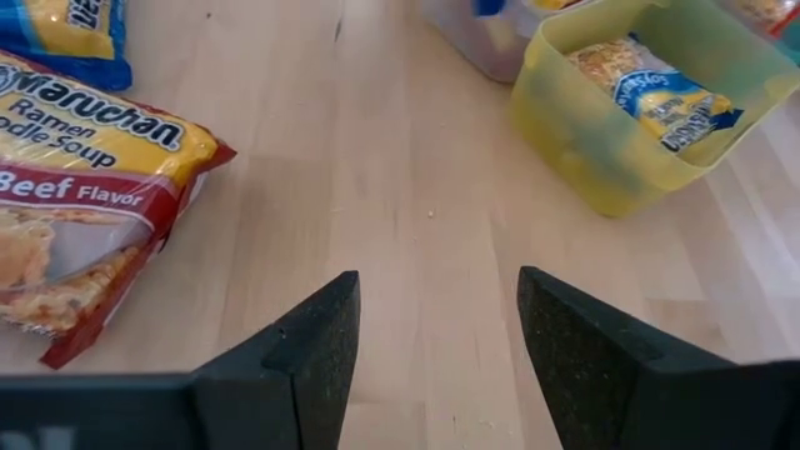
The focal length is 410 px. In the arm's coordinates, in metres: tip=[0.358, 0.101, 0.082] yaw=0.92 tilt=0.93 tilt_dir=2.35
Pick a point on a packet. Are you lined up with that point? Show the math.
Packet: at (106, 161)
Where the gripper would land if it went straight down: (382, 371)
Offset right in the image: about -0.128 m
Offset up in the image: about 0.070 m
Image right, in the arm's axes = (cos(yaw), sin(yaw)) = (cos(0.92), sin(0.92)) = (0.606, 0.796)
Image up, in the arm's axes = (-sin(yaw), cos(yaw)) = (-0.796, 0.606)
Move = offset right * image right + offset up * image up = -0.128 * (0.606, 0.796) + 0.070 * (-0.796, 0.606) = (-0.133, -0.059) m
New position = tip + move = (0.358, 0.101) + (-0.133, -0.059) = (0.225, 0.042) m
Distance to move = sqrt((-0.133)^2 + (-0.059)^2) = 0.145 m
Lined up (within 0.02 m)? 0.145 >= 0.02, so no
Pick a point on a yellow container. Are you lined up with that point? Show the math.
Yellow container: at (613, 160)
Where the gripper would land if it went straight down: (382, 371)
Offset right in the image: about 0.125 m
Offset up in the image: about 0.113 m
Image right, in the arm's axes = (cos(yaw), sin(yaw)) = (cos(0.92), sin(0.92)) = (0.606, 0.796)
Image up, in the arm's axes = (-sin(yaw), cos(yaw)) = (-0.796, 0.606)
Move = offset right * image right + offset up * image up = 0.125 * (0.606, 0.796) + 0.113 * (-0.796, 0.606) = (-0.014, 0.168) m
New position = tip + move = (0.358, 0.101) + (-0.014, 0.168) = (0.344, 0.269) m
Distance to move = sqrt((-0.014)^2 + 0.168^2) = 0.169 m
Lined up (within 0.02 m)? 0.169 >= 0.02, so no
